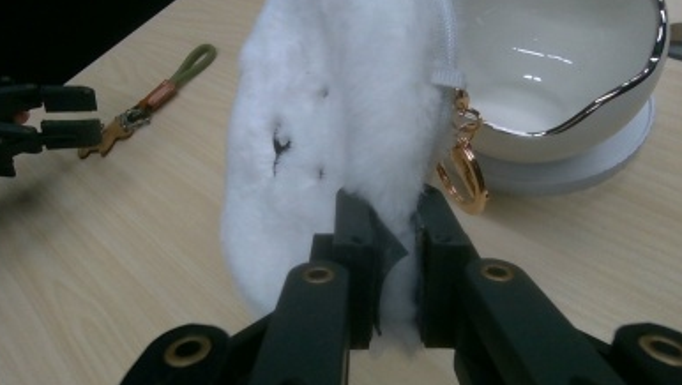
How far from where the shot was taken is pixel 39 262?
0.32 meters

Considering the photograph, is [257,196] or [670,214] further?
[670,214]

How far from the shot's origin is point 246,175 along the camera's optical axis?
16.2 cm

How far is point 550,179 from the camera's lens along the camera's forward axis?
24.5 centimetres

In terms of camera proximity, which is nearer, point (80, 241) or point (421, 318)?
point (421, 318)

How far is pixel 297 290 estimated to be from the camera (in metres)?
0.07

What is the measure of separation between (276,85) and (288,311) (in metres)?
0.11

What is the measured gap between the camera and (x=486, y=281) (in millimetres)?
68

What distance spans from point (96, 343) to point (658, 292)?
1.170 feet

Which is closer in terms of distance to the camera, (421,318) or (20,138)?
(421,318)

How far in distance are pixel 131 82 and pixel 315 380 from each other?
474 mm

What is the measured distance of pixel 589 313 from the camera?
0.694 feet

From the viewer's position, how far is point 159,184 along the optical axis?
339mm

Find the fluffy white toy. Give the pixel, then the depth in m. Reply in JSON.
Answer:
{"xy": [331, 126], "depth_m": 0.123}

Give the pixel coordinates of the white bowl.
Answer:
(560, 55)

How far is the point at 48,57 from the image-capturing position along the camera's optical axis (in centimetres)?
54.9

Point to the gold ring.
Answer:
[463,175]

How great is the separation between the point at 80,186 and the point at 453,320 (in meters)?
0.39

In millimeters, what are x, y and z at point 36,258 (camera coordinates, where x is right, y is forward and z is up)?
(-255, 326, -55)

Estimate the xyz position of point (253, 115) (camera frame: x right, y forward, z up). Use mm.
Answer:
(-36, 161, 32)
